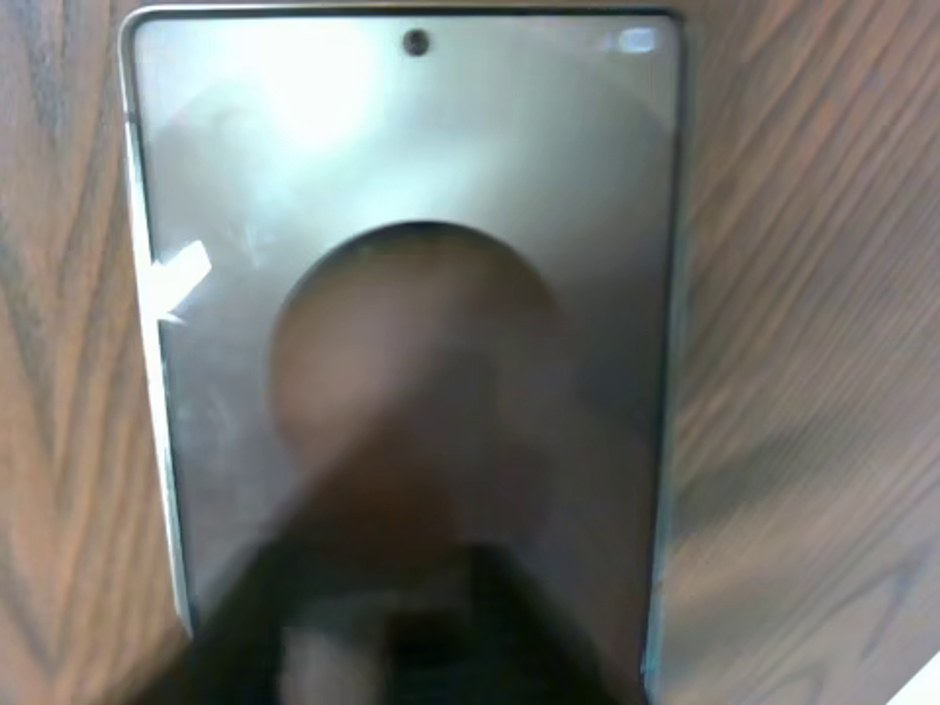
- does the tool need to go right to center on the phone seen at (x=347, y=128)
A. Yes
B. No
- B
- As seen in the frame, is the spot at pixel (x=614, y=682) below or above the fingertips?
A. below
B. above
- A
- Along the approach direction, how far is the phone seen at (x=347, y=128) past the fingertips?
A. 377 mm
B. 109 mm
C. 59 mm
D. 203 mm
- B
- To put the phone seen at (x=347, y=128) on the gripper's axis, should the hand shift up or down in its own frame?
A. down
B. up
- B
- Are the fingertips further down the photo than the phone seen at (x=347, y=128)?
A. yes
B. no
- A
